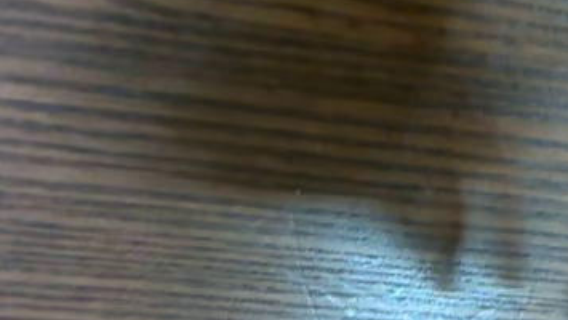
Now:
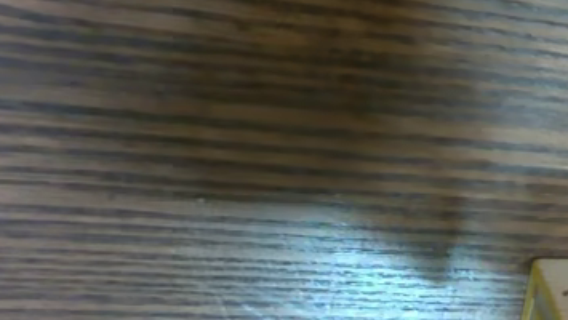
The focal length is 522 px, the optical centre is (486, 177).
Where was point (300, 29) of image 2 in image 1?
[408, 28]
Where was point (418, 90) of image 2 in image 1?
[516, 91]
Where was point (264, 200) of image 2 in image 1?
[358, 194]
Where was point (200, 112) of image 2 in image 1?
[305, 106]
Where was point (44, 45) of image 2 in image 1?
[168, 38]
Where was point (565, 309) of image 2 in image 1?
out of view
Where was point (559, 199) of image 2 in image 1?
out of view
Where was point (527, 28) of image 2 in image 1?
out of view
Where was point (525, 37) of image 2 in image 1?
out of view
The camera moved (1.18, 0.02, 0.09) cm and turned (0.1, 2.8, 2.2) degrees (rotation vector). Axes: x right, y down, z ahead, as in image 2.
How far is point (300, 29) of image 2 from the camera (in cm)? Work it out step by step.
Same point in image 1: (408, 28)
Lens distortion: small
Corrected for the turn = (408, 28) rotated by (-0.1, -2.8, -2.2) degrees = (376, 31)
Parallax in x = 376 - 300 = 76 px
Pixels from centre = 376 - 486 = -110 px
Depth = (focal length · move right - pixels from centre · move ahead) / parallax = (522 · 1.18 - (-110) · 0.09) / 76 = (615.96 - (-9.9)) / 76 = 625.86 / 76 = 8.2 cm
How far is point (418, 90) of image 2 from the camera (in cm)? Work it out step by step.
Same point in image 1: (516, 91)
Lens distortion: small
Corrected for the turn = (516, 91) rotated by (-0.1, -2.8, -2.2) degrees = (487, 91)
Parallax in x = 487 - 418 = 69 px
Pixels from centre = 487 - 486 = 1 px
Depth = (focal length · move right - pixels from centre · move ahead) / parallax = (522 · 1.18 - 1 · 0.09) / 69 = (615.96 - 0.09) / 69 = 615.87 / 69 = 8.9 cm
